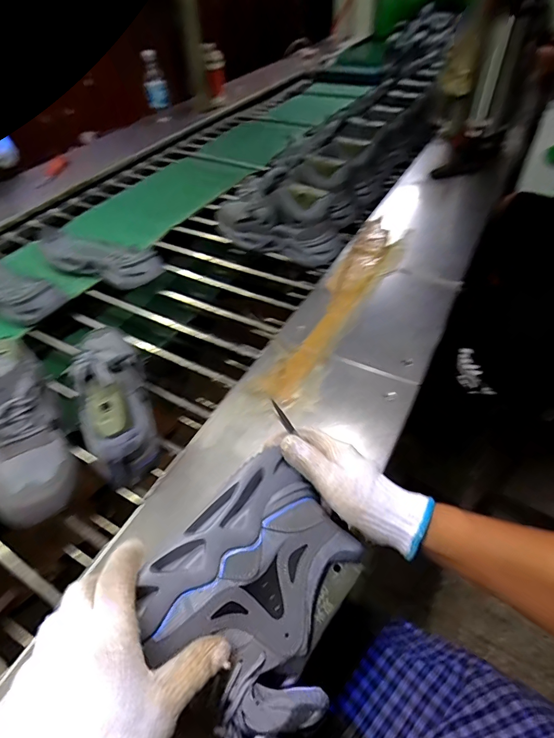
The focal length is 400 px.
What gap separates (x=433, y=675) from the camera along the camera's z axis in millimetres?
446

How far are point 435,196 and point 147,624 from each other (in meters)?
1.052

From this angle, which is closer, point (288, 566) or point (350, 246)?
point (288, 566)

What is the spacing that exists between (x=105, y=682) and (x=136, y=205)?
1154mm

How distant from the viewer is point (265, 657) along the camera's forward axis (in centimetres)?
31.1

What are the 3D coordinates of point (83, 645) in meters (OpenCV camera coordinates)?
(-0.122, 0.175, 0.250)

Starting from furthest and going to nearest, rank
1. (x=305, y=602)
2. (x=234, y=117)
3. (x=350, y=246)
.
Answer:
(x=234, y=117)
(x=350, y=246)
(x=305, y=602)

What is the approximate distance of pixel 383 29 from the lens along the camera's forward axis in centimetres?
213.5

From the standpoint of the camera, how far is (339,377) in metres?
0.584

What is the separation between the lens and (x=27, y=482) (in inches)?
18.34

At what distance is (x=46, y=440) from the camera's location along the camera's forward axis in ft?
1.698

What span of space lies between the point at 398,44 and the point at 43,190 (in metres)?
1.511

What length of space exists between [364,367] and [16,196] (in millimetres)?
1140

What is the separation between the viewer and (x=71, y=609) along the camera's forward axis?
0.910 ft

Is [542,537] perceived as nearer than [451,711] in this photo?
Yes

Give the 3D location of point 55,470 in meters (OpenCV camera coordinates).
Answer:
(-0.271, 0.125, 0.485)

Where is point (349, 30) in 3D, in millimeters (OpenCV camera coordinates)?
(398, -1868, 2184)

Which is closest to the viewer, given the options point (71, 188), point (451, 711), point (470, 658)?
point (451, 711)

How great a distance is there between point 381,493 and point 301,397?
8.72 inches

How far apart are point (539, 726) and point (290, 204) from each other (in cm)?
79.9

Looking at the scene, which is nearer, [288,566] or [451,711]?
[288,566]

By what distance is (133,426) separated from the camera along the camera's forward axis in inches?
18.91

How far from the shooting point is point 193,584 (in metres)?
0.314
